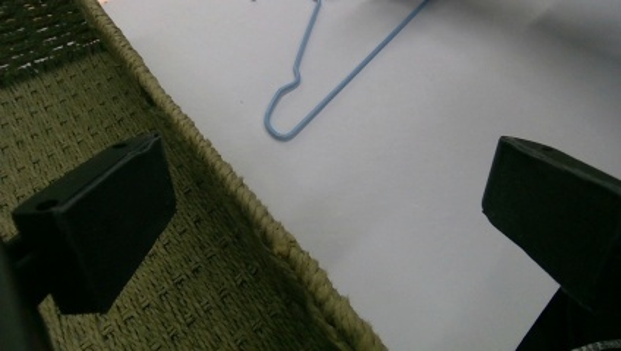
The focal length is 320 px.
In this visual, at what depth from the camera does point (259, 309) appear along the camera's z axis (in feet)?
0.618

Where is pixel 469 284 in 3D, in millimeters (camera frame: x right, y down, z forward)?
(102, 70, 203)

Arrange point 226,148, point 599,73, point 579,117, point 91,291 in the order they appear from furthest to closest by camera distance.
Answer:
point 599,73 → point 579,117 → point 226,148 → point 91,291

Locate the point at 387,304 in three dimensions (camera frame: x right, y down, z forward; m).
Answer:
(0.047, 0.079, 0.194)

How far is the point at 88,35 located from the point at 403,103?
0.309 meters

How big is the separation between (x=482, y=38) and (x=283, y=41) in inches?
8.70

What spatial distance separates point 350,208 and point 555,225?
16.0 centimetres

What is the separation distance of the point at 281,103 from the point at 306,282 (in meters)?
0.223

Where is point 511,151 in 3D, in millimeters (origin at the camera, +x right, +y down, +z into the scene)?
(51, -6, 80)

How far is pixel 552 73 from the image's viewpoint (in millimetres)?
322

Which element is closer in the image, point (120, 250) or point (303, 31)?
point (120, 250)

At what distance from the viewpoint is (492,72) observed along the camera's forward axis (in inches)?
12.58

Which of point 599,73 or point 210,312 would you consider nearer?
point 210,312

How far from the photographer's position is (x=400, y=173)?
24.8 cm

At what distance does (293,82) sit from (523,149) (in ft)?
0.799

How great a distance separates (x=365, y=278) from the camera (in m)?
0.202

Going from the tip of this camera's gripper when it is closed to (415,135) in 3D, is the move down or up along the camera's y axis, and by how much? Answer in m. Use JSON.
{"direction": "up", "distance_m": 0.030}

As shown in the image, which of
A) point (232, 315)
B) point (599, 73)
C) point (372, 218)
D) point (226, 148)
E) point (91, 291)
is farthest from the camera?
point (599, 73)

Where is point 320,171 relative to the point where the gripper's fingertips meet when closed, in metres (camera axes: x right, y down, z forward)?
(0.002, 0.002, 0.138)

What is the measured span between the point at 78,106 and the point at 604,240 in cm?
34.2

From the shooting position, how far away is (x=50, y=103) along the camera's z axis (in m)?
0.273

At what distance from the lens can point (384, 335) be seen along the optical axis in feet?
0.604

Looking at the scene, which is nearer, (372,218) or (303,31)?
(372,218)

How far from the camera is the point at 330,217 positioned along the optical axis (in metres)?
0.224

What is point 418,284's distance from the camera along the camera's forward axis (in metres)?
0.201

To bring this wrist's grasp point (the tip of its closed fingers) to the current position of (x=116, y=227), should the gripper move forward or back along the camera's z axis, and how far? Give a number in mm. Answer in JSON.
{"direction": "back", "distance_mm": 41}

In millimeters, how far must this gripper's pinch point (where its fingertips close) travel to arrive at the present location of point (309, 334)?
122
